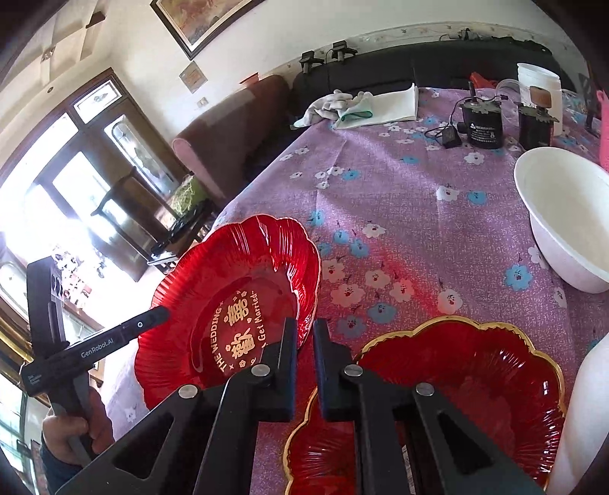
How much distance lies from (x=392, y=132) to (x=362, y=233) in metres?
0.24

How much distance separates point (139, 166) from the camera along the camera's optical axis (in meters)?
2.33

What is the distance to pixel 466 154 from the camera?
0.21 m

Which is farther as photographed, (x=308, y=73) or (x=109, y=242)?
(x=109, y=242)

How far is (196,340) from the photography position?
21.5 cm

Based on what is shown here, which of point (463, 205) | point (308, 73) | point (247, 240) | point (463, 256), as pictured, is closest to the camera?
point (463, 256)

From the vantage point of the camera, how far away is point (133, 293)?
7.605 feet

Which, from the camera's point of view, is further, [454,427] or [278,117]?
[278,117]

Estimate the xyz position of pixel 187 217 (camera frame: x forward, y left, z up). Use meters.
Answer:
(1.290, 0.694, 0.279)

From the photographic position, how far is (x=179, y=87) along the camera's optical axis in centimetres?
173.7

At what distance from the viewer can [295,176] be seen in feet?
1.14

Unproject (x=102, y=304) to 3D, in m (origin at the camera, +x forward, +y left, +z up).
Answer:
(2.271, 2.681, -0.553)

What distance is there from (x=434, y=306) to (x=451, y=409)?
0.09m

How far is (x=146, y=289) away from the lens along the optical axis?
216.8 centimetres

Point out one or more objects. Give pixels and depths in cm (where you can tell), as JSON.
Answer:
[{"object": "white cup", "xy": [539, 82]}, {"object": "white cloth", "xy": [365, 104], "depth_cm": 39.7}, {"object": "black round can", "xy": [482, 125]}, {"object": "white bowl", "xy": [567, 217]}]

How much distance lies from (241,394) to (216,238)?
199 millimetres

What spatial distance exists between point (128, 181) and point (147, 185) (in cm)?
15.7

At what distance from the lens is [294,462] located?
9.6 cm
